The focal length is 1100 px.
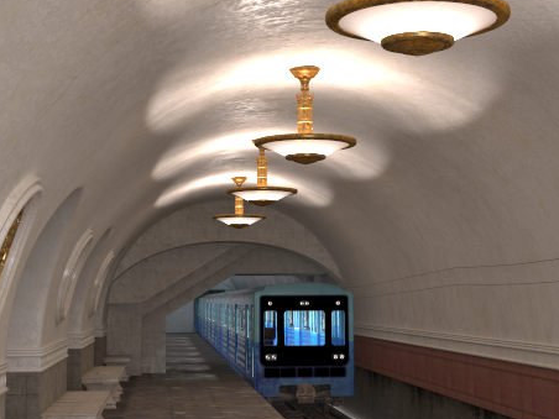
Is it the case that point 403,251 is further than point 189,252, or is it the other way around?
point 189,252

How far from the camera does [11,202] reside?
7.46 metres

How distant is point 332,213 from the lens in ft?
69.2

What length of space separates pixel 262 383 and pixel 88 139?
49.3ft

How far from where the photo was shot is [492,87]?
9726 mm

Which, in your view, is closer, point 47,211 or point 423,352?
point 47,211

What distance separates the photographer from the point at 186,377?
83.2ft

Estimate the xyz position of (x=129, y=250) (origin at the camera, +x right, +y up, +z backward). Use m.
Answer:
(-3.38, -0.91, -24.75)

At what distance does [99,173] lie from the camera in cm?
1127

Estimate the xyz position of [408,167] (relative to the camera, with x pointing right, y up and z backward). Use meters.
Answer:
(1.68, 0.55, -14.22)

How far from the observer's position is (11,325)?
1211cm

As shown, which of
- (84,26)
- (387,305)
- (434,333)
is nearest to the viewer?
(84,26)

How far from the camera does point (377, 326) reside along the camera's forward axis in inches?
864

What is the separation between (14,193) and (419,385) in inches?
475

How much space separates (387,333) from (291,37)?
12.3m

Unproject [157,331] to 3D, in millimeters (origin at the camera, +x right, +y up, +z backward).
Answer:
(-2991, -2994, -27110)

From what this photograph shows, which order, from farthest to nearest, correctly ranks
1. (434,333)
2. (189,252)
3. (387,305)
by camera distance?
1. (189,252)
2. (387,305)
3. (434,333)

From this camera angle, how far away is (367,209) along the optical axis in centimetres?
1835

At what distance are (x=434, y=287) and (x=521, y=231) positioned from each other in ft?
16.0

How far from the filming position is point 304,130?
10.7 m

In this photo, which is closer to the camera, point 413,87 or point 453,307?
point 413,87

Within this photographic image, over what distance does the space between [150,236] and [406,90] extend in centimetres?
1450

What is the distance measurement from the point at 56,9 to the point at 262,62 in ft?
16.3
